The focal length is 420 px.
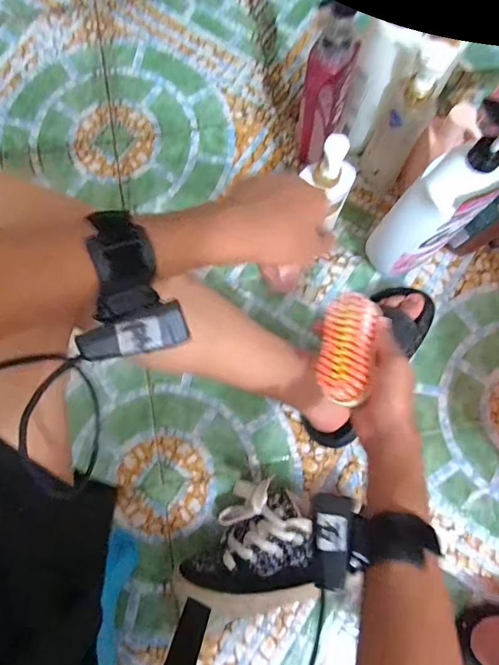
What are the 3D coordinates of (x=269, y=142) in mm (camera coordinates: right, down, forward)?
(37, -340, 753)

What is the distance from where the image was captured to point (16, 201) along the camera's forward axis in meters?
0.315

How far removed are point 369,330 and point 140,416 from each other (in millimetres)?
395

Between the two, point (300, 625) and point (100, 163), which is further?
point (100, 163)

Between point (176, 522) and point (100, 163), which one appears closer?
point (176, 522)

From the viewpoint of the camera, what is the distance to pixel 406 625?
271 millimetres

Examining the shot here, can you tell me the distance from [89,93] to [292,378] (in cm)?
64.1

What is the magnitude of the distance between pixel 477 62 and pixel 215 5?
1.650ft

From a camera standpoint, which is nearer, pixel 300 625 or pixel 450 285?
pixel 300 625

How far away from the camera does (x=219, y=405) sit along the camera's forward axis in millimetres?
662

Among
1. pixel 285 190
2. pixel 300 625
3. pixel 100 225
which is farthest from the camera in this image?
pixel 300 625

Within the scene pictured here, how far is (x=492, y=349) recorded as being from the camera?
0.679 m

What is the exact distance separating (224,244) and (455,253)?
1.891ft

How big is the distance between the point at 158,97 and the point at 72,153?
0.187m

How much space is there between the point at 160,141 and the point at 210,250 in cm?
56.8

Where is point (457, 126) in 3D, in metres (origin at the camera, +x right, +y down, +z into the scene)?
(0.282, -0.279, 0.568)

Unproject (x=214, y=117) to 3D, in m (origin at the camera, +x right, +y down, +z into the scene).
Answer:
(-0.063, -0.388, 0.759)

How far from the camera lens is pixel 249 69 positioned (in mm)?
781

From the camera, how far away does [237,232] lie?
27.9 cm

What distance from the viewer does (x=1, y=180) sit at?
0.324 metres

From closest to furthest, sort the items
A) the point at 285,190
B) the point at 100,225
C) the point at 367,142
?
the point at 100,225 < the point at 285,190 < the point at 367,142

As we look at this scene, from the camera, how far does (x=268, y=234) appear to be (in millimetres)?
292

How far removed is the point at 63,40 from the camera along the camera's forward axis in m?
0.785
